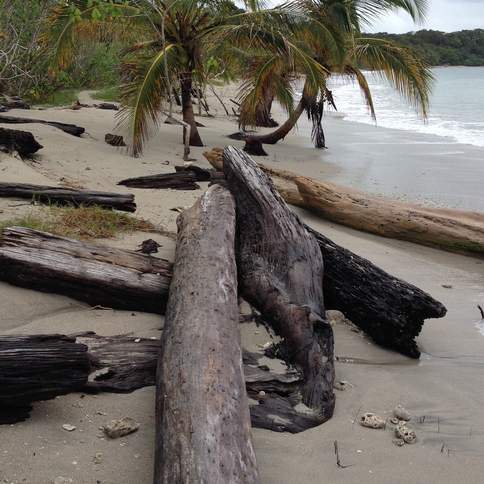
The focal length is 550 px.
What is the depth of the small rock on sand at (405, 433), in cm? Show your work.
Endpoints: (398, 421), (416, 441)
Physical span ~ 12.6 cm
Apparent span = sqrt((416 - 398)**2 + (441 - 421)**2) = 27 px
Distance = focal length * physical span / apparent span = 550 * 12.6 / 27 = 256.7 cm
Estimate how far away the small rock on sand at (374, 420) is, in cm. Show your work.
Endpoints: (360, 418), (385, 422)
Physical span ~ 12.0 cm
Apparent span = sqrt((385 - 360)**2 + (422 - 418)**2) = 25 px
Distance = focal length * physical span / apparent span = 550 * 12.0 / 25 = 264.0 cm
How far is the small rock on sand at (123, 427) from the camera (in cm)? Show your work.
Endpoints: (104, 433), (137, 423)
Physical span ~ 15.0 cm
Apparent span = sqrt((137 - 104)**2 + (433 - 423)**2) = 34 px
Distance = focal length * physical span / apparent span = 550 * 15.0 / 34 = 242.6 cm
